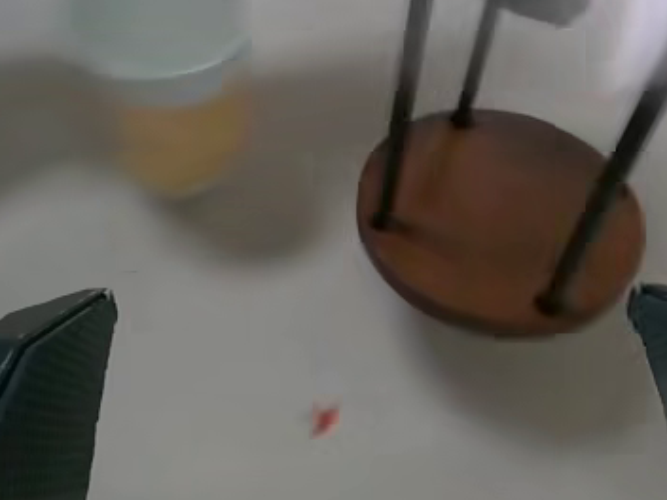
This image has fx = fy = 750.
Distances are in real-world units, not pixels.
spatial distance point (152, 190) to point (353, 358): 12 cm
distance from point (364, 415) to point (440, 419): 3 cm
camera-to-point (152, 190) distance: 33 cm
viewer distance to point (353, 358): 30 cm
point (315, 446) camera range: 28 cm
